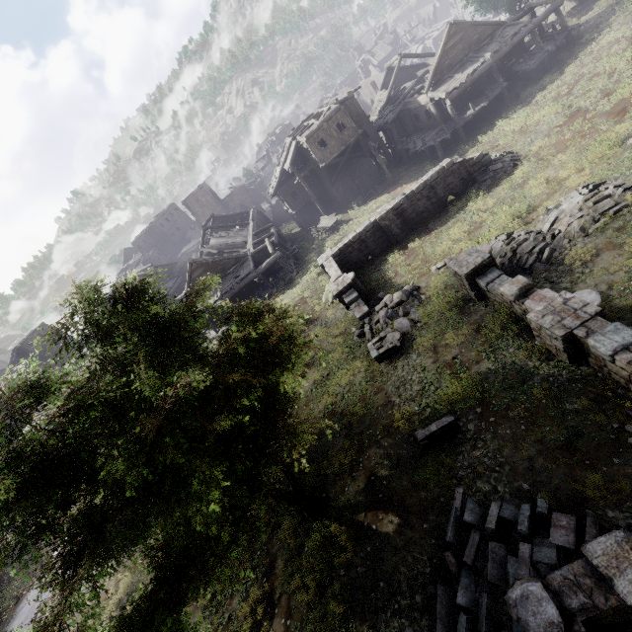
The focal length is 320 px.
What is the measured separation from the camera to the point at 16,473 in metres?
4.63

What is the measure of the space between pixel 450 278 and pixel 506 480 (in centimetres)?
997

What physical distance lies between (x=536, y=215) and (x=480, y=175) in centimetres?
751

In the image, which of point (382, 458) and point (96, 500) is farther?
point (382, 458)

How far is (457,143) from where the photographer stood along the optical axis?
96.5 feet

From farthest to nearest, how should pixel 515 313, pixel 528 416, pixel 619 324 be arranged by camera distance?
pixel 515 313 > pixel 528 416 > pixel 619 324

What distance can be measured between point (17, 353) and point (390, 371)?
3407 inches

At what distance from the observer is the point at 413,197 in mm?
21328

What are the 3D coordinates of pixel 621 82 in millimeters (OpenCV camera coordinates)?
(17424, -13315, 18016)

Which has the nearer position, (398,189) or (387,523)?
(387,523)

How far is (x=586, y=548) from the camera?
16.3ft

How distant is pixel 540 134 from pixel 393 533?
80.9ft

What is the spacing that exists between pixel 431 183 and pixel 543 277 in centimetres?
1138

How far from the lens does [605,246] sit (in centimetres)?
1138

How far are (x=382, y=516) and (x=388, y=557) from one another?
1.01 meters

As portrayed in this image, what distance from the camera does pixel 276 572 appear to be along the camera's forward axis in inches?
406

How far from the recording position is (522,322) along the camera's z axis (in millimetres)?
11555

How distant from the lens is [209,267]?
30.2 metres

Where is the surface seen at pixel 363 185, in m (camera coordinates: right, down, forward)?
(5.40, -14.76, 35.66)

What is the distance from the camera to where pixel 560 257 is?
12656 mm

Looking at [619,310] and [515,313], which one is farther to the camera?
[515,313]

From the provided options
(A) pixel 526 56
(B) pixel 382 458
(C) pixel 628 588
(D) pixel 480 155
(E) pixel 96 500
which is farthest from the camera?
(A) pixel 526 56

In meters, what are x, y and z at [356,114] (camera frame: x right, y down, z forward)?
(4.21, -20.77, 32.50)
